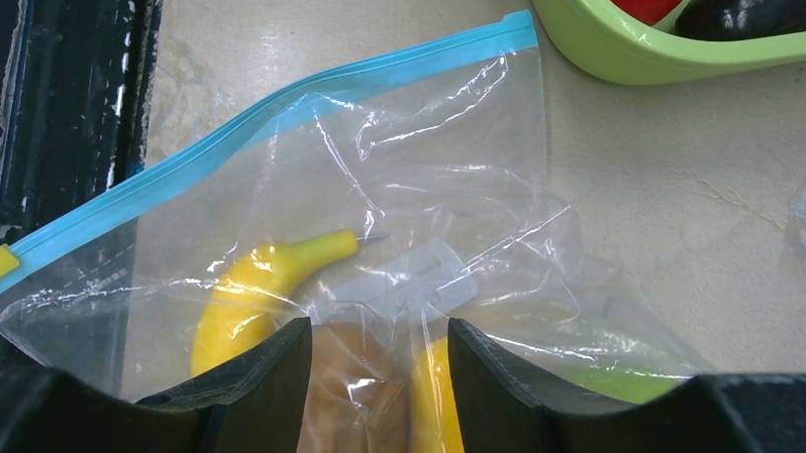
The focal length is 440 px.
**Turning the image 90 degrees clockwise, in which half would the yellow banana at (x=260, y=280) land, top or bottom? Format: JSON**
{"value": "top"}

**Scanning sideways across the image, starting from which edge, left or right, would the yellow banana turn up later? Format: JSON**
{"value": "right"}

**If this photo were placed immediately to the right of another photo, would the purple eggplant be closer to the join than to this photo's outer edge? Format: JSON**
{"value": "no"}

